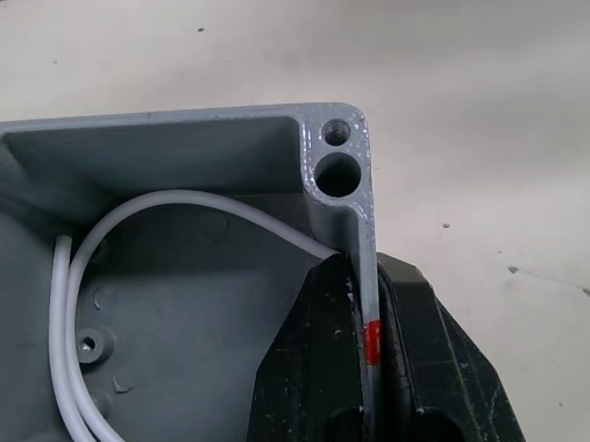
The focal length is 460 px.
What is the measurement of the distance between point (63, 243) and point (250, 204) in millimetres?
42

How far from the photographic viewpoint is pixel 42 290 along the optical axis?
3.86 inches

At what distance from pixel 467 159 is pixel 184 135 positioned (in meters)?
0.071

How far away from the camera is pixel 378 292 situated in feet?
0.249

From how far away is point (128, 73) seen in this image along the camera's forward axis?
11.9 cm

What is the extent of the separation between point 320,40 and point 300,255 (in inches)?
2.32

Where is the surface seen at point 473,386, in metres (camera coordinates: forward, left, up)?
(0.059, -0.024, -0.022)

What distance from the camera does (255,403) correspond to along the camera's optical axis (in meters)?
0.060

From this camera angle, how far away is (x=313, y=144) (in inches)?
2.94

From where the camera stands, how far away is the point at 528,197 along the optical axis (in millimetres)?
111

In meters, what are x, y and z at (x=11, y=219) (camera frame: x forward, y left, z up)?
(0.089, 0.055, 0.000)

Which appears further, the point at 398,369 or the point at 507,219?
the point at 507,219

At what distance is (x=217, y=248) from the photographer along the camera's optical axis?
0.352 ft

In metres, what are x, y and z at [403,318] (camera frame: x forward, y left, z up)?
(0.068, -0.016, -0.015)

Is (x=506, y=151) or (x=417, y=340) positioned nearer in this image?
(x=417, y=340)

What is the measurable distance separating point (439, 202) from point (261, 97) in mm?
52

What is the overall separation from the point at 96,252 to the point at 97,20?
0.063 metres

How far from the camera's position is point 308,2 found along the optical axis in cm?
12.5

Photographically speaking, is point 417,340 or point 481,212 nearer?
point 417,340

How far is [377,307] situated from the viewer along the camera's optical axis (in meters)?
0.070
